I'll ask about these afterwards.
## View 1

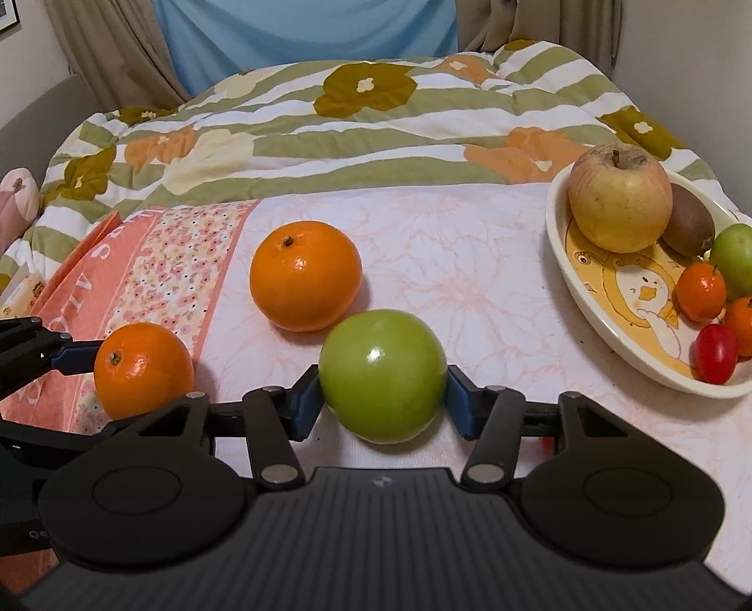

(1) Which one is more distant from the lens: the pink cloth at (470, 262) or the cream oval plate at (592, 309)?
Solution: the pink cloth
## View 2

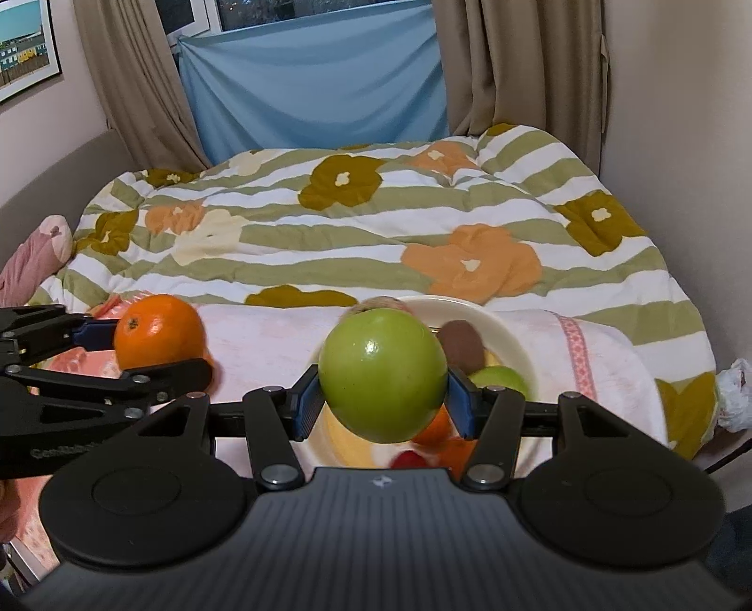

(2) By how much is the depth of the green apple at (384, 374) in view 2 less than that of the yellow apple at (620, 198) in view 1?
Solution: 44 mm
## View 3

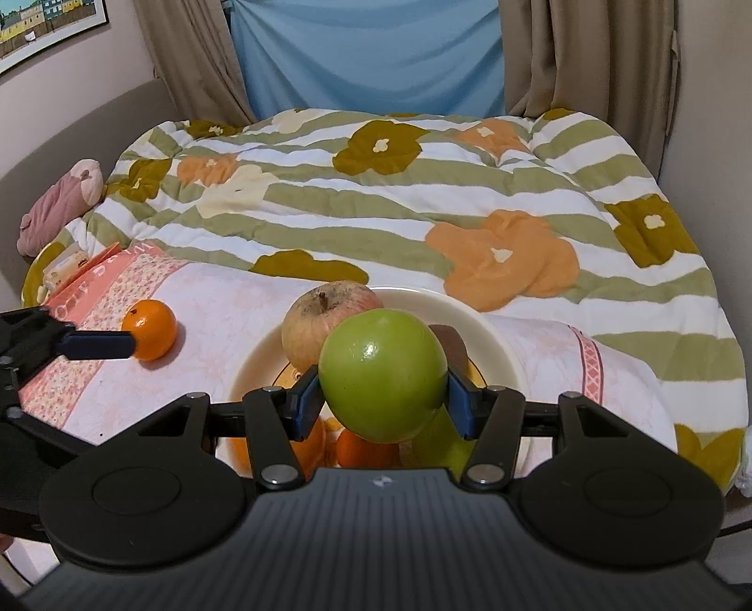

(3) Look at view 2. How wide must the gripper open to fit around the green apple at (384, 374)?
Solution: 48 mm
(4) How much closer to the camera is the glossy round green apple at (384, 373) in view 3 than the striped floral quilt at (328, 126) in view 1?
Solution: 580 mm
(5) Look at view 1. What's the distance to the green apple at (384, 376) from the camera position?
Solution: 108 mm
